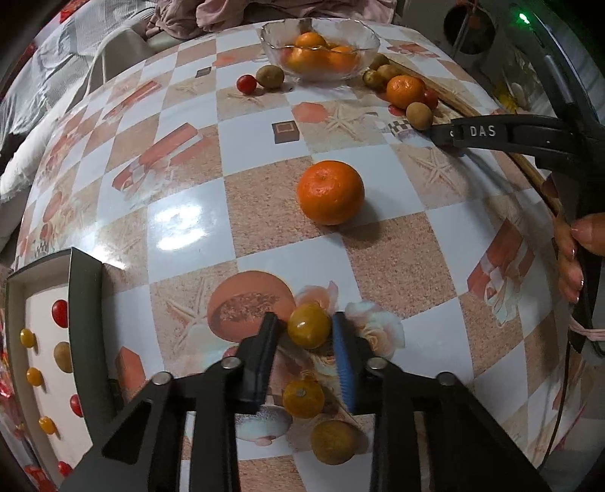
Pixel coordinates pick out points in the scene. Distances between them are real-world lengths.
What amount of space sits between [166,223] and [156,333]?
0.076m

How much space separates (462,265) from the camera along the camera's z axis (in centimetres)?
13.7

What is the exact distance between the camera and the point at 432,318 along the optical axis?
0.127m

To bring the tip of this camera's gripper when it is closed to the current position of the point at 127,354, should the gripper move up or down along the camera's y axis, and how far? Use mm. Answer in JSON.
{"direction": "down", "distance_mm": 32}

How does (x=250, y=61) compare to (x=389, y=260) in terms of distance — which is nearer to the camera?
(x=389, y=260)

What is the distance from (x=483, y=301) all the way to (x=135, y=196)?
11.05 inches

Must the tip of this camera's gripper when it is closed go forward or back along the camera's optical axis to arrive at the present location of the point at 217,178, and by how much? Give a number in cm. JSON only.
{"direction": "forward", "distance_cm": 2.3}

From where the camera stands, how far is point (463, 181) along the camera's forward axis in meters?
0.157

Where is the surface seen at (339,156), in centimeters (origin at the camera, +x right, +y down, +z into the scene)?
(2.6, -7.5, 15.9)

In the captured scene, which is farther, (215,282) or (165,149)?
(165,149)

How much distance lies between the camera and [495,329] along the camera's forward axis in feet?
0.405

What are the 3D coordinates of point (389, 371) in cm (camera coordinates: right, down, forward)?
(3.0, 4.0, 7.2)

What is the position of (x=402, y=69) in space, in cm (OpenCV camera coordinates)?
(11.5, -22.2, 19.0)

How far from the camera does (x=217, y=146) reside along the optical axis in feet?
0.531

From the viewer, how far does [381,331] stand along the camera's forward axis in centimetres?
12.6

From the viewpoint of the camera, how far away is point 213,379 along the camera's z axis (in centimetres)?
6.7

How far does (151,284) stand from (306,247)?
0.350 feet

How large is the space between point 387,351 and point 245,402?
89 millimetres

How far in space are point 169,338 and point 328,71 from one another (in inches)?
10.17

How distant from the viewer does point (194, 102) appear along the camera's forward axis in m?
0.181

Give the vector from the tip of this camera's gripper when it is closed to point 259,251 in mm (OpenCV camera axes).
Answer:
(-27, -39, 8)

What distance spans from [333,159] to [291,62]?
0.120 metres

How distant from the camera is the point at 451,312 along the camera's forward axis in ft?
0.420

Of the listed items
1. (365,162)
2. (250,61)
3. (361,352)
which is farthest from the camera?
(250,61)

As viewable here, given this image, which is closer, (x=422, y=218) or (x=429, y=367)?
(x=429, y=367)

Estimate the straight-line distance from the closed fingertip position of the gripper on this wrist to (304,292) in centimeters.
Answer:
1.5

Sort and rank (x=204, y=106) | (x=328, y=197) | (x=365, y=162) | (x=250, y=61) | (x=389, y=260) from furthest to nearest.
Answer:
1. (x=250, y=61)
2. (x=204, y=106)
3. (x=365, y=162)
4. (x=389, y=260)
5. (x=328, y=197)
